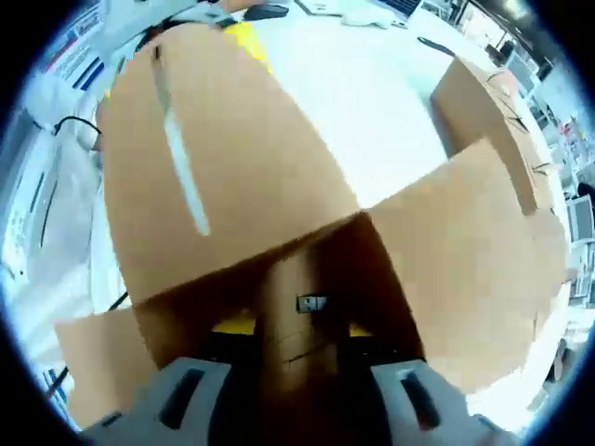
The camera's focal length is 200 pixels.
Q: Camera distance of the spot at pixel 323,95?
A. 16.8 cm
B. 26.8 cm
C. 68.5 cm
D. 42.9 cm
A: A
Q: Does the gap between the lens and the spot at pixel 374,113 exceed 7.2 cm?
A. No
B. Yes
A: B
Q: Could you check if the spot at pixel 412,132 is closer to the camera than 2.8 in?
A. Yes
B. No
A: B
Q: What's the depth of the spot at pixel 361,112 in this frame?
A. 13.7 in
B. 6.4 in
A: B
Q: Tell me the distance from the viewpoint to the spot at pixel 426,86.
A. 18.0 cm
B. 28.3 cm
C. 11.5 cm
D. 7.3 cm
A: A
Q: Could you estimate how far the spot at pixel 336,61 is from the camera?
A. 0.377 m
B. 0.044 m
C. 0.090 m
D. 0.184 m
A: D
